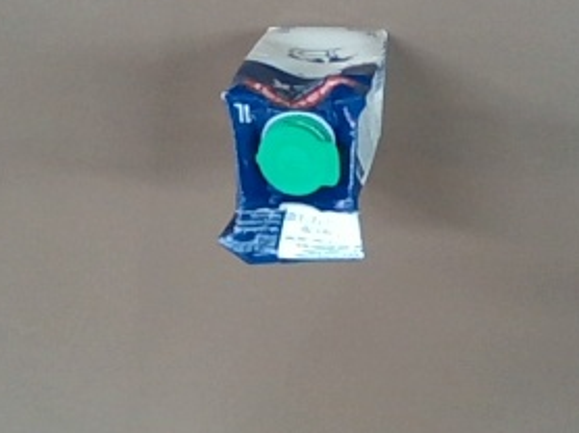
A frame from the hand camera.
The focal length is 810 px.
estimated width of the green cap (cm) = 3.4
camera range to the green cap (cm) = 33.0
